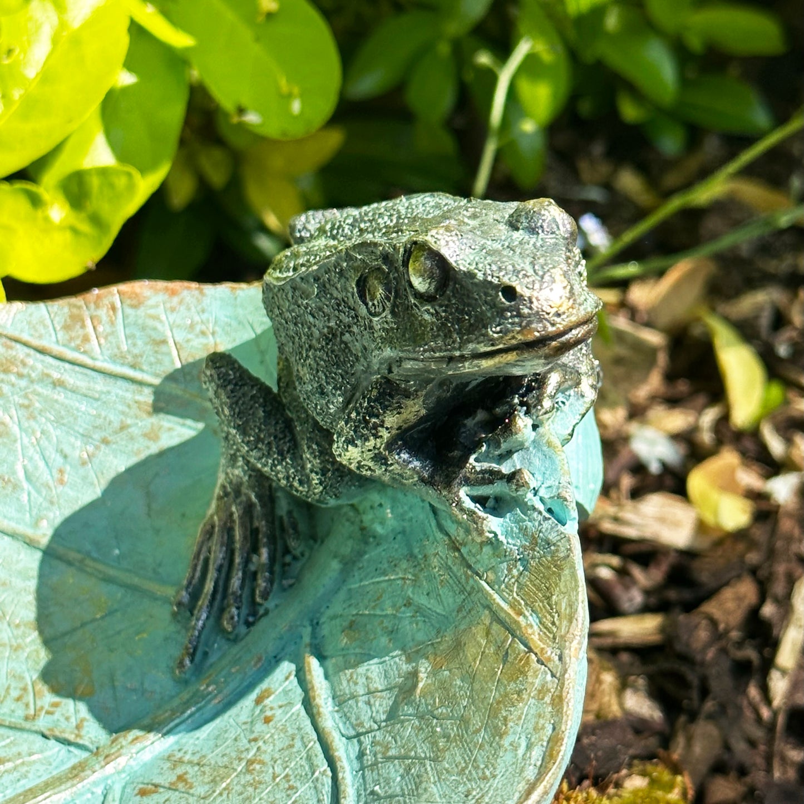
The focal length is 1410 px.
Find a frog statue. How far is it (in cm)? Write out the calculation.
Location: (390, 373)
Edges: (174, 605), (563, 212)
Size in pixels = √((563 - 174)² + (605 - 212)²) = 553 px
True size ≈ 8.0 cm
Depth = focal length × true size / size in pixels = 1410 × 8.0 / 553 = 20.4 cm
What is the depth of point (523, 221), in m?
0.190
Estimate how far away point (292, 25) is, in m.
0.284
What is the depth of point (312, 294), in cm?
20.3
